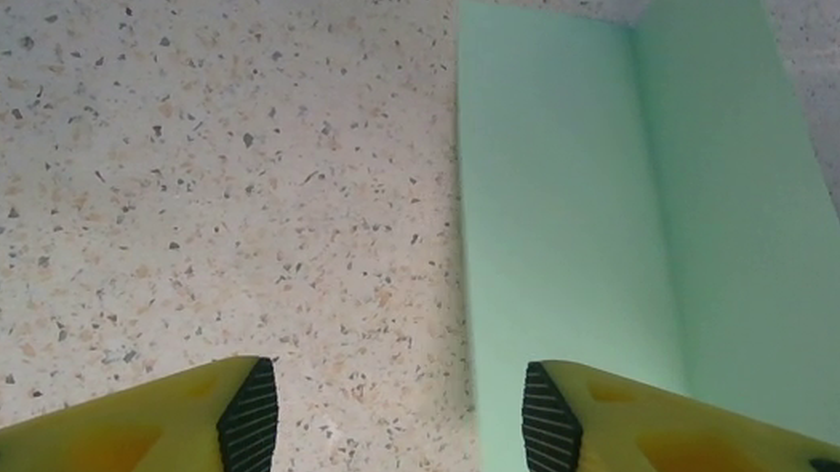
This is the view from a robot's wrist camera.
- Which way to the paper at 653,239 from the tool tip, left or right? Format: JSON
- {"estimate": "right"}
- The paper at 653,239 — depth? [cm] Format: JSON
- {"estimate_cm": 26.2}
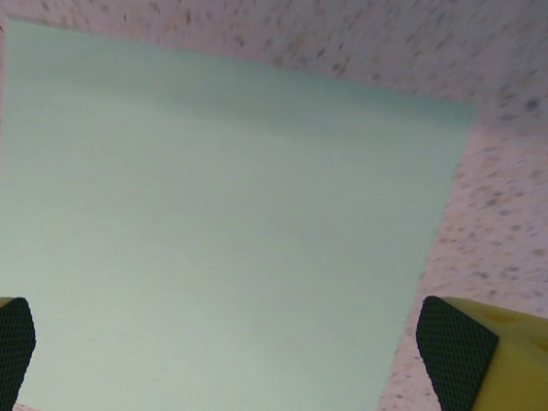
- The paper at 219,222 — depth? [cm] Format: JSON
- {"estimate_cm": 17.3}
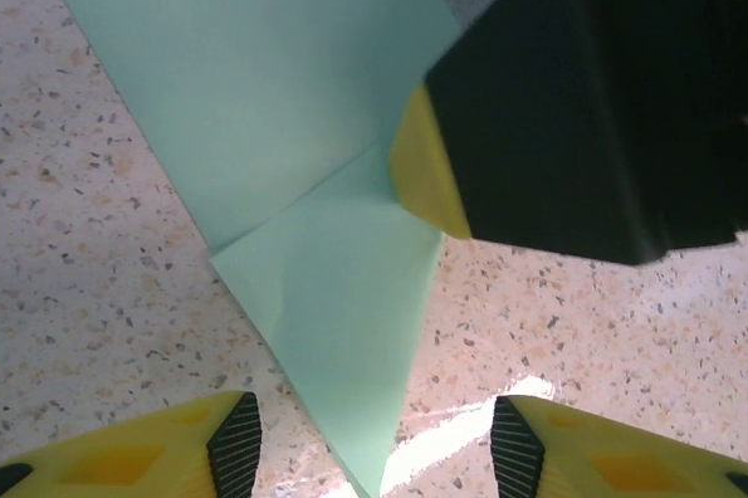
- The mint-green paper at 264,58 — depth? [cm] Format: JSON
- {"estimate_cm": 16.1}
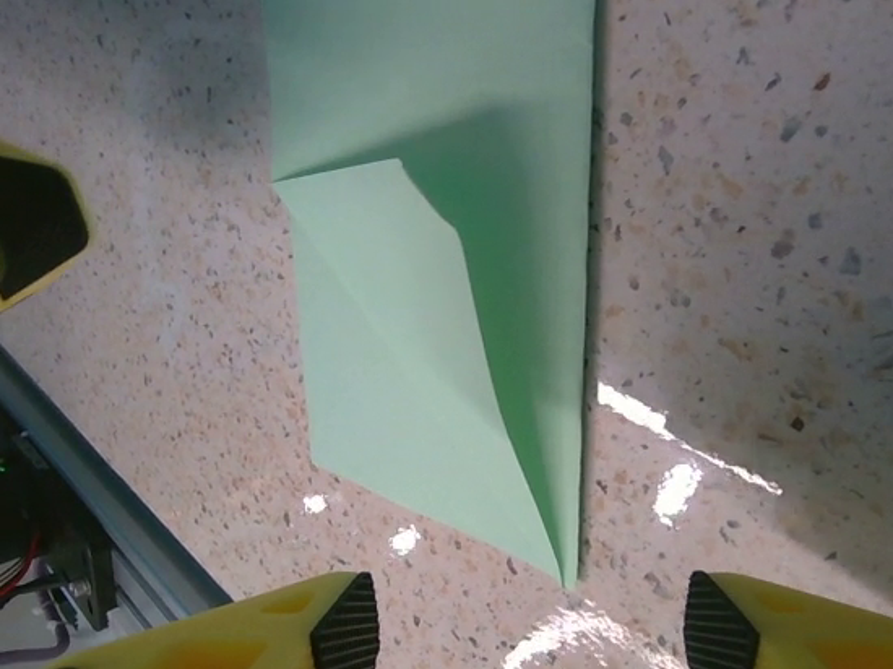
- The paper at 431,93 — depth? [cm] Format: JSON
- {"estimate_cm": 13.0}
